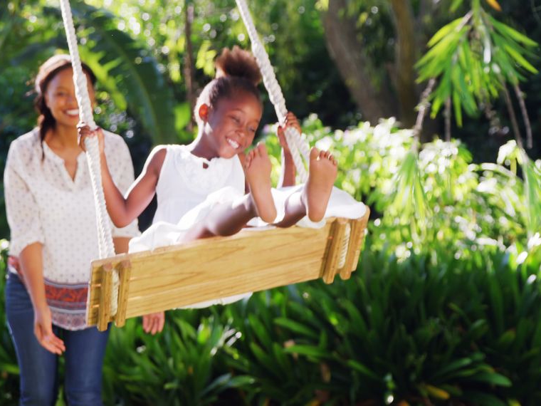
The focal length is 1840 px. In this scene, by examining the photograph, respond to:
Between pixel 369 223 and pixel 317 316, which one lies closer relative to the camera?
pixel 317 316

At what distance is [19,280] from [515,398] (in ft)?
9.91

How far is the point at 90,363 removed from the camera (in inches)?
203

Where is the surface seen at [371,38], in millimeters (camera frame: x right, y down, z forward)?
(896, -1450, 16285)

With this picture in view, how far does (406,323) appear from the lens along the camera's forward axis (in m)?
7.98

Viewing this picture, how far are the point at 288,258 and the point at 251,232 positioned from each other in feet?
0.90

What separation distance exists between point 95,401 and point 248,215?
181cm

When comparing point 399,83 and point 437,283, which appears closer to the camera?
point 437,283

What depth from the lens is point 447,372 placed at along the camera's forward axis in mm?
7566

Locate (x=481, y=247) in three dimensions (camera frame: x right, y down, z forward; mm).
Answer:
(1108, 234, 9677)

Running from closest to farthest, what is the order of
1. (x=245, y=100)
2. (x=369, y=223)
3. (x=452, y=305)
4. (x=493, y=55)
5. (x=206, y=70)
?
1. (x=245, y=100)
2. (x=493, y=55)
3. (x=452, y=305)
4. (x=206, y=70)
5. (x=369, y=223)

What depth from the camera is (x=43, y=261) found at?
5118 millimetres

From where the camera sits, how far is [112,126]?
47.5 feet

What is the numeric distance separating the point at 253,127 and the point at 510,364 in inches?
157

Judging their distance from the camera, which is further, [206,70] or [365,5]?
[365,5]

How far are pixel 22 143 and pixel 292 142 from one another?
56.5 inches

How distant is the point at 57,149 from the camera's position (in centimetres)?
502

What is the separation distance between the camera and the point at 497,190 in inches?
394

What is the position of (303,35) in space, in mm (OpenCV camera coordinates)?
(267, -1347, 14876)

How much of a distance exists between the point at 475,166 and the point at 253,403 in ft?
6.50

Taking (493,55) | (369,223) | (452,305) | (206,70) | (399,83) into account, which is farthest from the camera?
(399,83)

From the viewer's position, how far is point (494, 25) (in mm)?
5147

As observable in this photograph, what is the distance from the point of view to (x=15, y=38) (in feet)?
42.0
